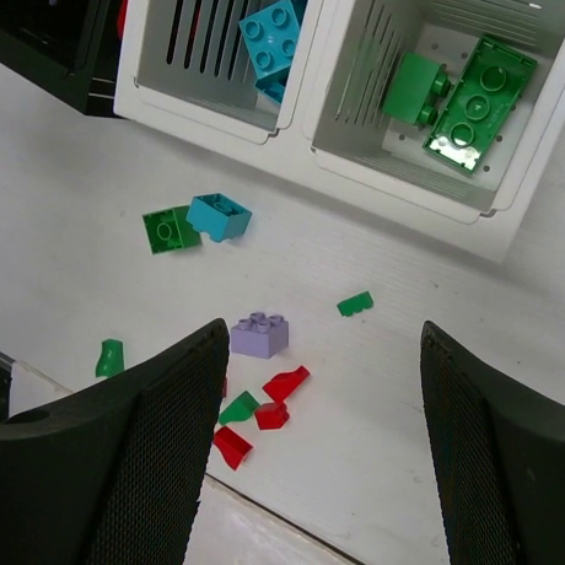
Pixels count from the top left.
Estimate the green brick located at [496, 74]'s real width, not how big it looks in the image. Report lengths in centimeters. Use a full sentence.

The green brick located at [496, 74] has a width of 3.2 centimeters.

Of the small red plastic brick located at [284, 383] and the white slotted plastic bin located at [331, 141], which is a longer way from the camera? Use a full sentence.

In this photo, of the small red plastic brick located at [284, 383] and the white slotted plastic bin located at [331, 141], the more distant one is the small red plastic brick.

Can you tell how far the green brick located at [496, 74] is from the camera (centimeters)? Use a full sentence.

Along the camera's viewing axis, the green brick located at [496, 74] is 25.2 centimeters out.

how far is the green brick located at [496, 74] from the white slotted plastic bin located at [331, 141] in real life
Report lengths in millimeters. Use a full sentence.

In the real scene, the white slotted plastic bin located at [331, 141] and the green brick located at [496, 74] are separated by 107 millimeters, point to point.

